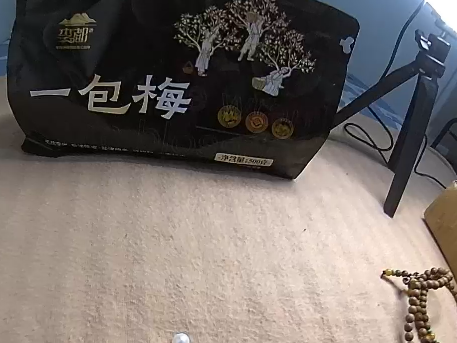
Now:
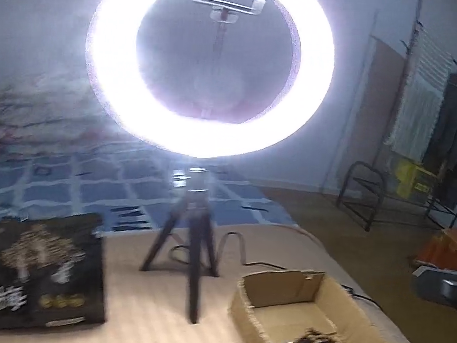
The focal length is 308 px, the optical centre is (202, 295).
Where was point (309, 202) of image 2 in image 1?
hidden
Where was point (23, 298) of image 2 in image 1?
[185, 103]
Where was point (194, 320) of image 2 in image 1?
[392, 213]
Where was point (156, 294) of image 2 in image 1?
[347, 168]
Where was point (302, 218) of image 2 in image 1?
hidden
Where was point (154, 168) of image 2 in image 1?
hidden
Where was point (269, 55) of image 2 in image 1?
out of view
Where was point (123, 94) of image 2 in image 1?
out of view
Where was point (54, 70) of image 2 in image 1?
out of view
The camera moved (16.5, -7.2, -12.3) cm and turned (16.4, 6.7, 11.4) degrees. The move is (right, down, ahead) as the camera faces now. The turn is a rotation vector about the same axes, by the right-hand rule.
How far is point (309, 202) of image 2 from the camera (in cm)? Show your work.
In image 1: hidden, so can't triangulate
Depth by eye ≈ 186.1 cm
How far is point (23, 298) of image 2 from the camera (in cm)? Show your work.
In image 1: (185, 103)
Lens distortion: too large to triangulate
Depth by eye ≈ 32.8 cm
